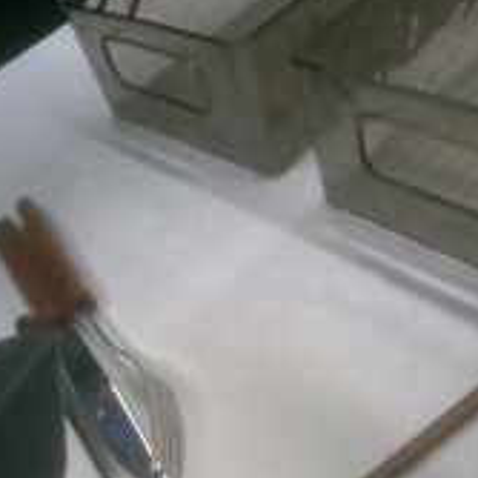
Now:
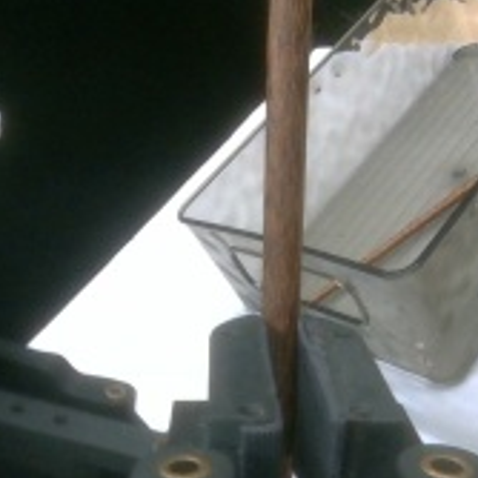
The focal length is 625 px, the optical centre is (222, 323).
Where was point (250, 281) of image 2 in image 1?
[117, 78]
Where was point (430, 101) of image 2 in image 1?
out of view
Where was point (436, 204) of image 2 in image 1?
hidden
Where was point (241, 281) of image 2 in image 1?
[111, 81]
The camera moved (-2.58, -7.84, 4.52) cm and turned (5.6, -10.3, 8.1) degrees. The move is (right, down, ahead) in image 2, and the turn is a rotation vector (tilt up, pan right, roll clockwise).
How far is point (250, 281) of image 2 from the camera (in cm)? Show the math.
In image 1: (117, 78)
Lens distortion: small
With the camera's turn undone = (117, 78) rotated by (-5.6, 10.3, -8.1) degrees = (204, 158)
Shift in y = 158 - 281 = -123 px
Pixels from centre = 158 - 323 = -165 px
Depth = (focal length · move down - pixels from centre · move ahead) / shift = (625 · (-7.84) - (-165) · 4.52) / (-123) = (-4900 - (-745.8)) / (-123) = -4154.2 / (-123) = 33.8 cm
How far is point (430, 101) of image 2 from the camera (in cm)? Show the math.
In image 1: out of view, so can't triangulate
Depth ≈ 42.1 cm
